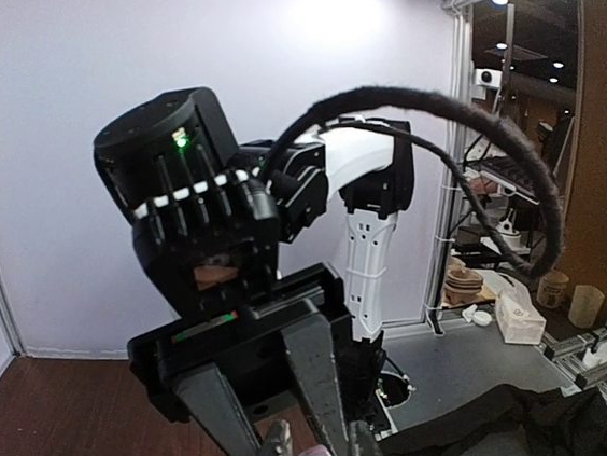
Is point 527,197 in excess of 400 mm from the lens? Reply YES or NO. YES
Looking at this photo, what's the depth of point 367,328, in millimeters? about 505 mm
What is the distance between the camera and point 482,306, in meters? about 0.861 m
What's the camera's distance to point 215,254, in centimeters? about 8.6 cm
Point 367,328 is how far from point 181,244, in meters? about 0.465 m
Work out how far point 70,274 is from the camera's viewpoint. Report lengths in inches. about 25.7 in
